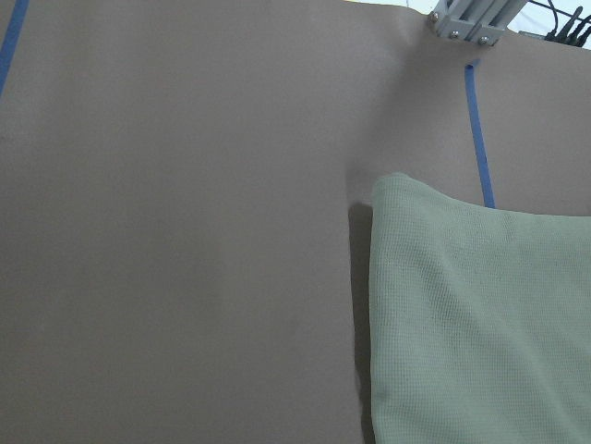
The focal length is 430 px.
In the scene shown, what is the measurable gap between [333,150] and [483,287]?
0.530ft

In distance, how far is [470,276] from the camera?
13.40 inches

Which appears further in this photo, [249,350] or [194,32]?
[194,32]

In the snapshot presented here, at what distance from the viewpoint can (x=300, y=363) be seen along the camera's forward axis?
11.38 inches

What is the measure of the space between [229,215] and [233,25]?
0.588 ft

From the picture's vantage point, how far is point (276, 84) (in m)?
0.365

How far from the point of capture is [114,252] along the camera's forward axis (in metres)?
0.288

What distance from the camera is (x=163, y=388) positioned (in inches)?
10.46

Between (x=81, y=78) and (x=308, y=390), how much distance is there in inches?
11.19

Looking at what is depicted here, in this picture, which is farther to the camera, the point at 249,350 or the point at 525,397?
the point at 525,397

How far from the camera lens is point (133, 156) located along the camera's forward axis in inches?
12.38

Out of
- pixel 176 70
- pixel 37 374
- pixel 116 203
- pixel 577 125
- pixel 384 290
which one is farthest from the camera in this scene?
pixel 577 125

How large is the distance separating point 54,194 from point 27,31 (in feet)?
0.467

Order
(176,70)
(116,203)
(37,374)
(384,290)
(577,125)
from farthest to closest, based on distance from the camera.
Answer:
1. (577,125)
2. (176,70)
3. (384,290)
4. (116,203)
5. (37,374)

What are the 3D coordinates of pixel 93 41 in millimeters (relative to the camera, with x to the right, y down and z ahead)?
(-161, -146, 342)

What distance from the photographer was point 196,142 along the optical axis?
1.080 feet

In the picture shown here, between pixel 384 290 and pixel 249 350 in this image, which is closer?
pixel 249 350

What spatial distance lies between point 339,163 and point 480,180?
130mm

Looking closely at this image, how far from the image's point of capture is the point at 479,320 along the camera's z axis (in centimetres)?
32.8

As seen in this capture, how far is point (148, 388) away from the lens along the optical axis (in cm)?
26.4

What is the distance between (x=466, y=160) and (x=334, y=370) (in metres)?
0.220

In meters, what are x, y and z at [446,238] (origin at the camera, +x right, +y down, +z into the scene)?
(0.121, 0.011, 0.345)

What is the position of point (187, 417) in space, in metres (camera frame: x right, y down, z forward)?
(-0.066, 0.118, 0.263)
